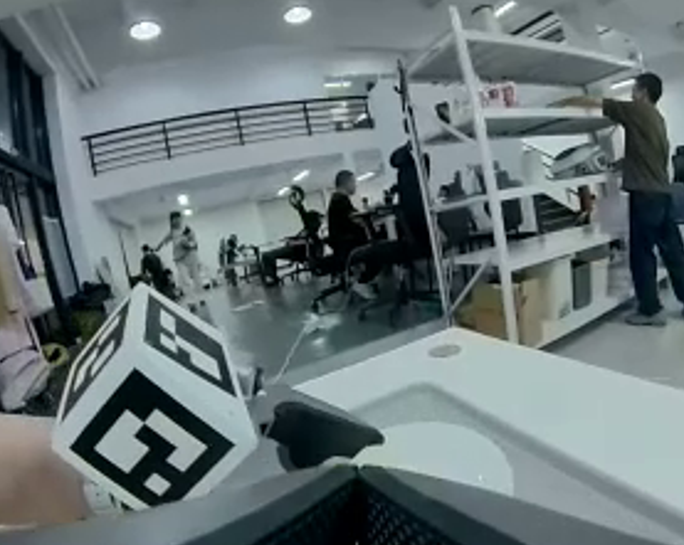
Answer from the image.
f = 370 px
- At what distance from the camera does the spot at [443, 348] appear?
a) 11.1 inches b) 5.7 inches c) 21.7 inches
- c
- Not the pixel distance, the real one: how far is the spot at [137, 348] from the spot at [33, 178]?
a) 210.4 inches b) 459.7 inches c) 96.3 inches d) 1004.5 inches
- a
- is the camera less than 6 inches away from the spot at [137, 348]
a) Yes b) No
- a
- So how far away from us is the spot at [670, 420] in this picture?
a) 9.4 inches b) 5.7 inches c) 26.1 inches d) 15.7 inches
- a
- What depth does the camera see the spot at [33, 178] at?
a) 22.4 inches b) 150.3 inches c) 79.7 inches d) 42.2 inches
- b
- Tell me the distance from the viewpoint to the spot at [512, 390].
a) 4.4 inches b) 2.4 inches c) 14.9 inches d) 8.1 inches
- c
- Is the camera closer to the spot at [672, 415] than to the spot at [149, 376]?
a) Yes b) No
- b
- What is the direct line distance between the spot at [443, 348] and the spot at [149, 376]?
a) 9.6 inches b) 19.4 inches
- b
